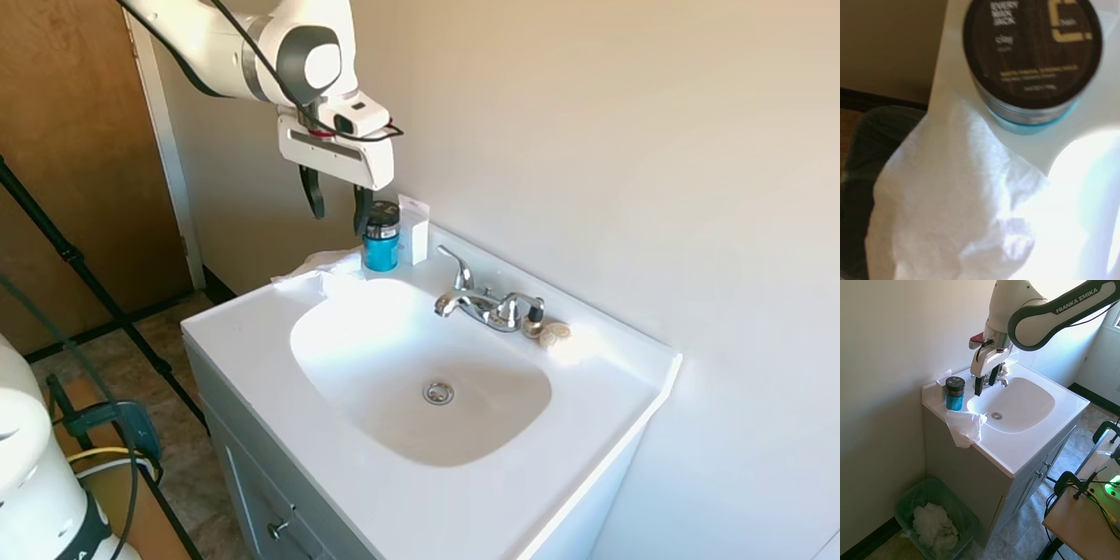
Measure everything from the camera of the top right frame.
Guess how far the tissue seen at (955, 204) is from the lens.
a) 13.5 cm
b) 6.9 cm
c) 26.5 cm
c
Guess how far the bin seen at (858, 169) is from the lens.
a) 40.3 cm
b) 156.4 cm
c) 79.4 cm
c
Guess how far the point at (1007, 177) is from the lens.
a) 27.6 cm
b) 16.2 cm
a
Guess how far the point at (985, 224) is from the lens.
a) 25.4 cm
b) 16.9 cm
a
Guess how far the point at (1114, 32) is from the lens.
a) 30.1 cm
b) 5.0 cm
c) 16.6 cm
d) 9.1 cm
a
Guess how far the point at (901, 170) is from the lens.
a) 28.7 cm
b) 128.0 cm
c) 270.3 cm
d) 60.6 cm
a
